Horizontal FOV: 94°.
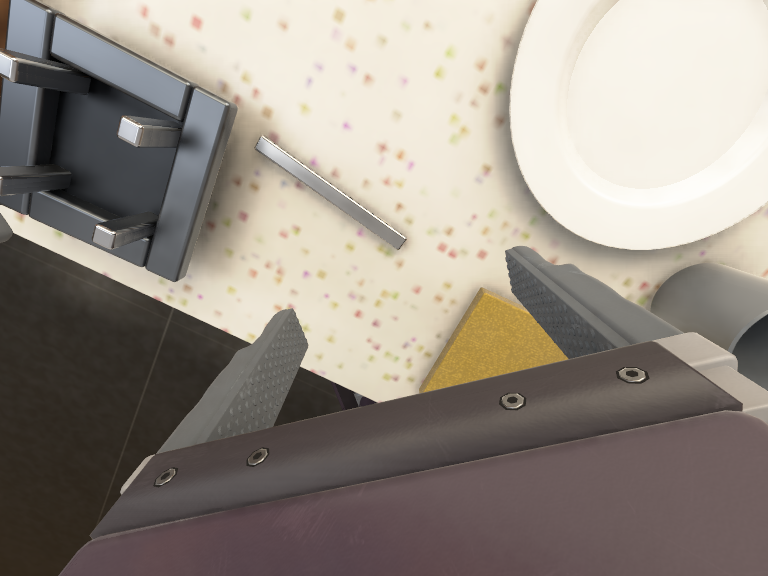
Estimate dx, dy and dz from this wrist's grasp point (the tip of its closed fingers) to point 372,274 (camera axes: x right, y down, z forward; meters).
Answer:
(-0.021, -0.020, 0.176)

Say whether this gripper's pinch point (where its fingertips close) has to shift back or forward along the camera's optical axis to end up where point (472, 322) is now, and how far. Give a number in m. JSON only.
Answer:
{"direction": "forward", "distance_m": 0.172}

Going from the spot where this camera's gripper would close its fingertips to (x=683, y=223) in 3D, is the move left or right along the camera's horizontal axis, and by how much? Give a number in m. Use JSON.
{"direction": "right", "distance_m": 0.254}

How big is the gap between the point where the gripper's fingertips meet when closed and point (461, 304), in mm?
198

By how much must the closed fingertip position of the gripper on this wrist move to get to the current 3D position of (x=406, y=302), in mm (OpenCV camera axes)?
(15, 9, 186)

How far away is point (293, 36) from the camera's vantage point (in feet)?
0.952

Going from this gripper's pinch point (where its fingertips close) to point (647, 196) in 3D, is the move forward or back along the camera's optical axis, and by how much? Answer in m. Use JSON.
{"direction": "forward", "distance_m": 0.129}

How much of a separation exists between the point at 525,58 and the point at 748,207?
232 mm

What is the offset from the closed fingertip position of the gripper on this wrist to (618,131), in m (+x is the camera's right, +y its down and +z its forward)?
(0.189, -0.139, 0.117)

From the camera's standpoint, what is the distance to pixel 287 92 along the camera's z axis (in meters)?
0.305

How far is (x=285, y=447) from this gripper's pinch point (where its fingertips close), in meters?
0.120

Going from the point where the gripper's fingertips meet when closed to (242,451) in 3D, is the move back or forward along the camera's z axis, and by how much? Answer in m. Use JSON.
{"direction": "back", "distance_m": 0.111}

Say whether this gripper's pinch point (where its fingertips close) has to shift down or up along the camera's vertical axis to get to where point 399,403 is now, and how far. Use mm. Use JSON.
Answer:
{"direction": "down", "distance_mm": 17}

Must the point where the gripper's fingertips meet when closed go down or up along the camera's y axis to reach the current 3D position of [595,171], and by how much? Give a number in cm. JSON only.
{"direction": "up", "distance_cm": 10.9}

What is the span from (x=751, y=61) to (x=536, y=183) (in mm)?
184

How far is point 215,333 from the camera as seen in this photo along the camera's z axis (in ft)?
4.313

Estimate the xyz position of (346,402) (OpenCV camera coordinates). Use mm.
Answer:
(-116, 355, 1107)

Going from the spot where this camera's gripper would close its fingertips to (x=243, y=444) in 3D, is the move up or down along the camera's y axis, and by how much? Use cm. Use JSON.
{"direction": "down", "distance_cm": 2.7}

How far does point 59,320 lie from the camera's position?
1.319 meters

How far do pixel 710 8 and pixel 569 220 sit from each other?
0.179 meters
